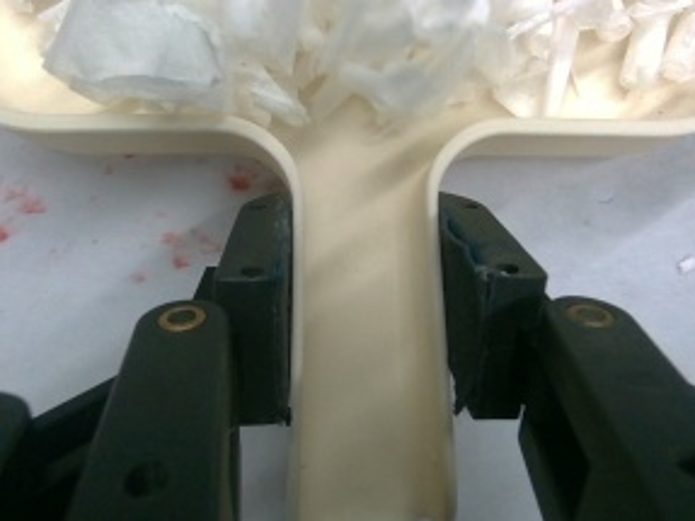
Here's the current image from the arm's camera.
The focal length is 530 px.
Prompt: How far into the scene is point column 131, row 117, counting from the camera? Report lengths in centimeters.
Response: Around 8.6 centimeters.

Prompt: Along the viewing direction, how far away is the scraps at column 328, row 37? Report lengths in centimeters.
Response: Around 9.0 centimeters.

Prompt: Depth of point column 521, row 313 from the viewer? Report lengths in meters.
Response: Around 0.074 meters.

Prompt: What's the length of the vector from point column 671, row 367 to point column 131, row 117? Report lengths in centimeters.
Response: Around 8.5 centimeters.

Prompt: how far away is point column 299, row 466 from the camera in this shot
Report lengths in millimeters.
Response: Around 90 millimeters.

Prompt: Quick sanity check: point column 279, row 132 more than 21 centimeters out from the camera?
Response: No.

